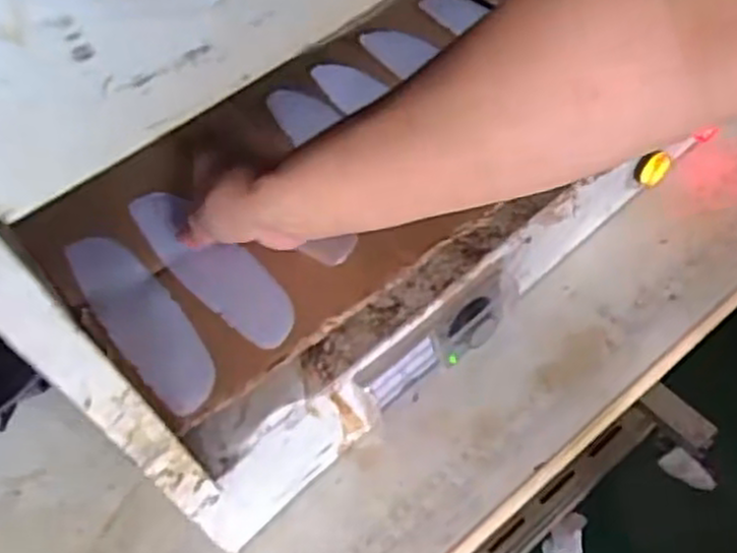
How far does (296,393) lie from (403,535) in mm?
115

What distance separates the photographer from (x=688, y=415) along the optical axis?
46.38 inches

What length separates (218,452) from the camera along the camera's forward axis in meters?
0.446

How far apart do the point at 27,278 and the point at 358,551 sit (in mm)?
287

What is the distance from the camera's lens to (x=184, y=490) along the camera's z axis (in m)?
0.417

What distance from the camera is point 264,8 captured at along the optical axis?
262mm

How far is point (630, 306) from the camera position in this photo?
55.5 centimetres

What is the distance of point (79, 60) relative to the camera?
23.6 centimetres

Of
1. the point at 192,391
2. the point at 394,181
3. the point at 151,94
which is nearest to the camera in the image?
the point at 151,94

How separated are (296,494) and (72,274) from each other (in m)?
0.199

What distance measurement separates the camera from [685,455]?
46.37 inches

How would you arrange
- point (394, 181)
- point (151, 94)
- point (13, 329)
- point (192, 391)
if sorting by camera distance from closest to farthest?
point (151, 94) → point (13, 329) → point (394, 181) → point (192, 391)

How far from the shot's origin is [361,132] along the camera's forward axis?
363 millimetres

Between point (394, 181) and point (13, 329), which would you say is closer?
point (13, 329)

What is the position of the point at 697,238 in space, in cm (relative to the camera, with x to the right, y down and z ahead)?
(24.7, -2.9, 58.1)

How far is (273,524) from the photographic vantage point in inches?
19.88

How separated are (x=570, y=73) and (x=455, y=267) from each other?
215mm

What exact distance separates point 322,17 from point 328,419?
270mm

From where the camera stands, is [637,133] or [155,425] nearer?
[637,133]

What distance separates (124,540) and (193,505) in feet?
0.395

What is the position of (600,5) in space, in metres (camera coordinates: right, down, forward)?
(0.085, -0.099, 0.285)

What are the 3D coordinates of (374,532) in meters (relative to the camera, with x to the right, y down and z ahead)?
(0.004, 0.159, 0.492)

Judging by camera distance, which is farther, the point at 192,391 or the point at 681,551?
the point at 681,551
